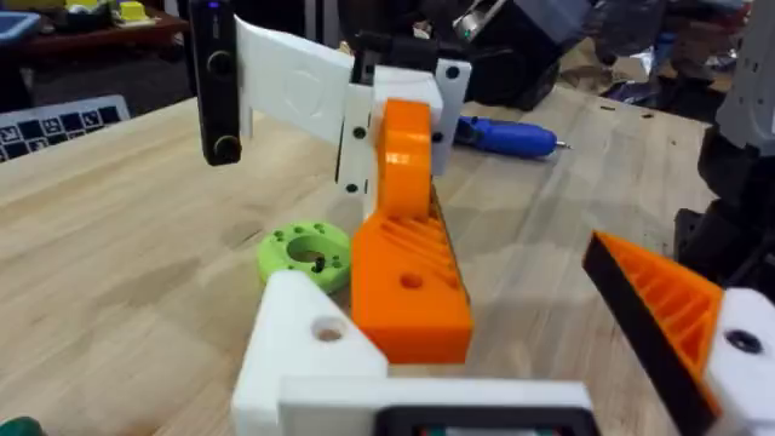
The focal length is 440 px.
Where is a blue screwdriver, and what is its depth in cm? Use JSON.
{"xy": [510, 138], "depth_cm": 60.9}
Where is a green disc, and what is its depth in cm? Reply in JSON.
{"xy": [305, 247], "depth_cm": 41.9}
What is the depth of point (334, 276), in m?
0.38
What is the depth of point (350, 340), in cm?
13.3
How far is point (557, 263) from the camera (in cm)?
44.8
